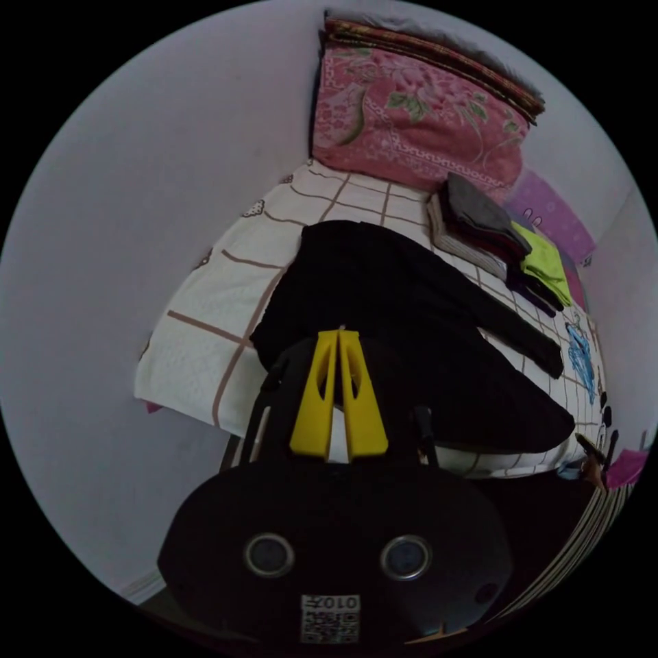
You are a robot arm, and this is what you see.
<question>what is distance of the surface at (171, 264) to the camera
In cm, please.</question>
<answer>It's about 34.0 centimetres away.</answer>
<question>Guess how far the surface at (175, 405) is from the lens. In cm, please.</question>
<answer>It's 33.9 centimetres away.</answer>
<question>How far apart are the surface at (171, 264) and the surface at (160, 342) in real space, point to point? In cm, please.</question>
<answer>It's about 18.3 centimetres.</answer>
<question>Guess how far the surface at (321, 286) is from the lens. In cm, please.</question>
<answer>About 42.3 centimetres from the camera.</answer>
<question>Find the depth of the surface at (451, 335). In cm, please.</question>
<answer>About 42.3 centimetres from the camera.</answer>
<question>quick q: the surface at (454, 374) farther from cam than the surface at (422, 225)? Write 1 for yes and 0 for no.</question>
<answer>0</answer>
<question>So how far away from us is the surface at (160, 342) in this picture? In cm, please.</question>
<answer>The camera is 34.2 centimetres from the surface at (160, 342).</answer>
